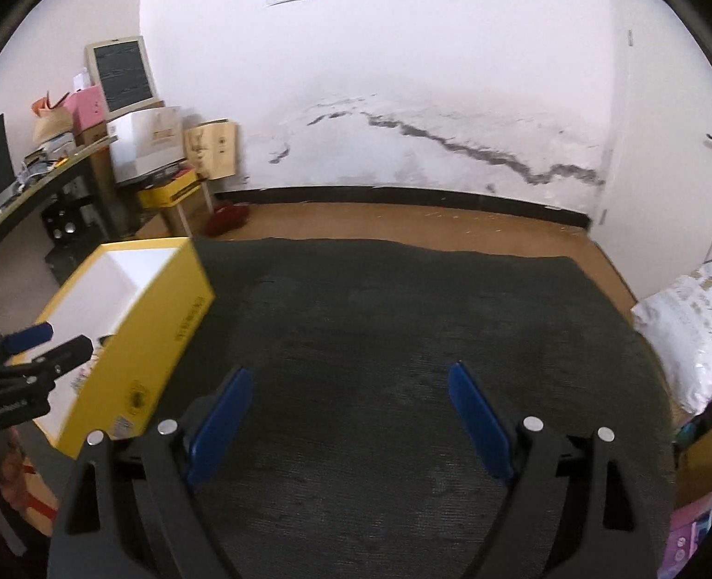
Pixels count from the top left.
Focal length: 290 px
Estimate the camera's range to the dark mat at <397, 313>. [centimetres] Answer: 35.9 centimetres
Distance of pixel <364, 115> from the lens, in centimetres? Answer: 127.6 centimetres
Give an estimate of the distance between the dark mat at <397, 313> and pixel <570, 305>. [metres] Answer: 0.284 metres
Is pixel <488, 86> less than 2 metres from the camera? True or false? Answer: true
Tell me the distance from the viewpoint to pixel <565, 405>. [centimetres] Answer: 23.8 centimetres
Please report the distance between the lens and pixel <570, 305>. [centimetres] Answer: 35.1 centimetres
